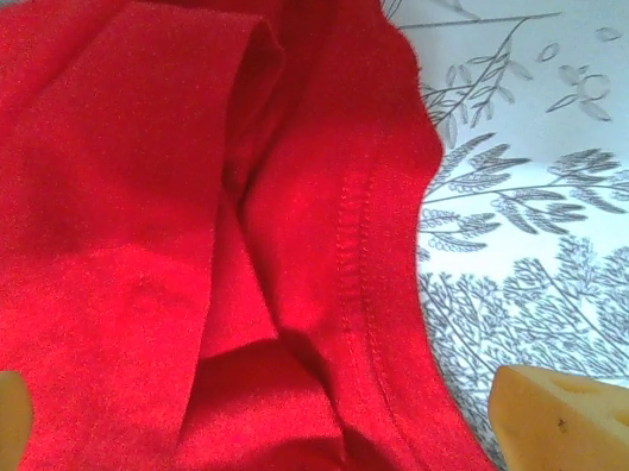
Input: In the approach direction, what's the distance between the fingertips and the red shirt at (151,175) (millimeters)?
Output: 50 mm more.
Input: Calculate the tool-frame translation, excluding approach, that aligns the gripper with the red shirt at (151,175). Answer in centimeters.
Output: Shift 2.9 cm left and 2.7 cm up.
